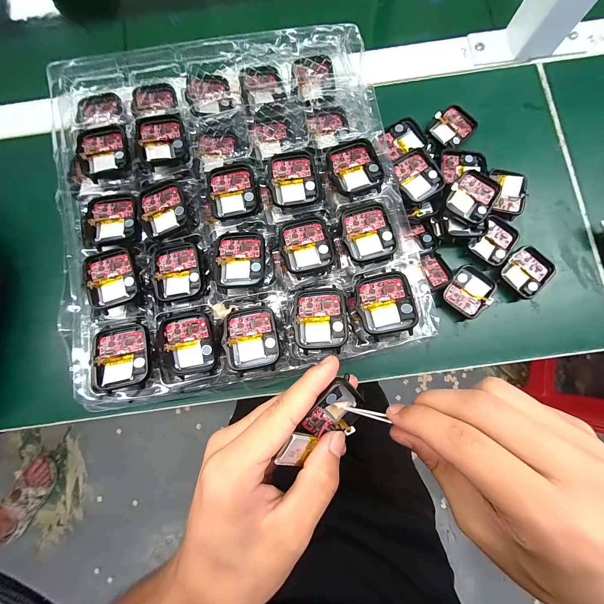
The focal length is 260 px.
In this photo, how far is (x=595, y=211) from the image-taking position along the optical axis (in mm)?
248

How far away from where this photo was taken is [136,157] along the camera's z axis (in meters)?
0.213

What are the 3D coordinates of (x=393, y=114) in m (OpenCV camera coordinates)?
(0.090, -0.185, 0.259)

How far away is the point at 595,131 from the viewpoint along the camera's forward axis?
263mm

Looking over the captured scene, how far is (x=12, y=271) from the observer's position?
25.0 cm

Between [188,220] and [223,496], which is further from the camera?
[188,220]

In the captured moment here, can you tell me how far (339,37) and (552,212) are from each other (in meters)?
0.255

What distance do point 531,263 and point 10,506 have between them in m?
1.378

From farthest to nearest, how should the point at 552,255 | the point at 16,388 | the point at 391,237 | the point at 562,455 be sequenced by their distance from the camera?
the point at 16,388 → the point at 552,255 → the point at 391,237 → the point at 562,455

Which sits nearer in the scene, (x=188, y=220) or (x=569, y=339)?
(x=188, y=220)

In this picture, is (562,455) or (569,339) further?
(569,339)

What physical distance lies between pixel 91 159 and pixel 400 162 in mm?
257

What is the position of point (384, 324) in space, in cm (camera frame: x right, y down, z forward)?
(5.8, 1.6, 18.4)

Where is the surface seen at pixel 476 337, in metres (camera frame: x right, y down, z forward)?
(0.160, 0.033, 0.241)

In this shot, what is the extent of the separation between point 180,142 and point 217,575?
0.284 m

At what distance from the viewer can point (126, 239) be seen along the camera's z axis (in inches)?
7.97

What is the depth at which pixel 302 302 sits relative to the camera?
193 mm

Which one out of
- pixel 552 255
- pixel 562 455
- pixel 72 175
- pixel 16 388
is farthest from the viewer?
pixel 16 388

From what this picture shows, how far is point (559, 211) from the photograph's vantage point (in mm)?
252

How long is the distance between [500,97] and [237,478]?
405 mm

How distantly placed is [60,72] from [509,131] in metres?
0.410

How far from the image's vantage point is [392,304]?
186 millimetres

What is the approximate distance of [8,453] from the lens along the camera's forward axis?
35.17 inches
